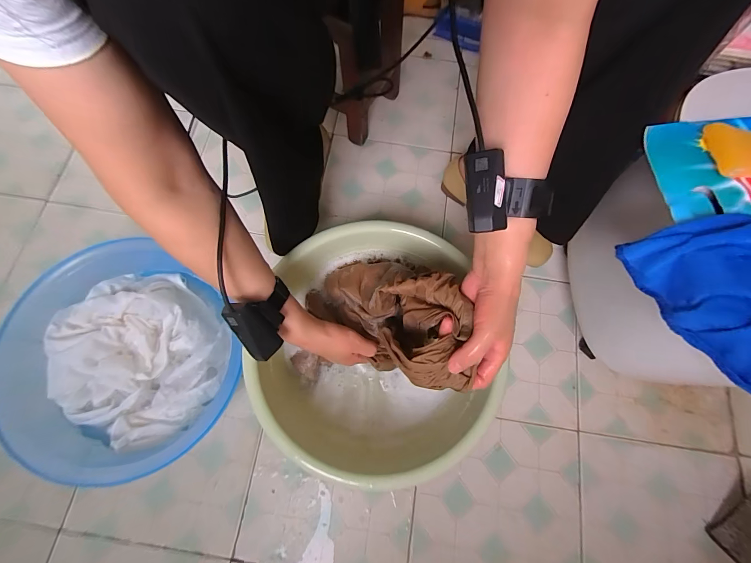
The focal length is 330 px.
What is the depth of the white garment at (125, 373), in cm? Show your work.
Edge pixels: (44, 350), (232, 350)
Actual size ≈ 27.9 cm
Apparent size = 232 - 44 = 188 px
Distance = focal length × actual size / apparent size = 330 × 27.9 / 188 = 49.0 cm
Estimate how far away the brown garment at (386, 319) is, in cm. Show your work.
Edge pixels: (305, 297), (468, 338)
Actual size ≈ 22.7 cm
Apparent size = √((468 - 305)² + (338 - 297)²) = 168 px
Distance = focal length × actual size / apparent size = 330 × 22.7 / 168 = 44.6 cm
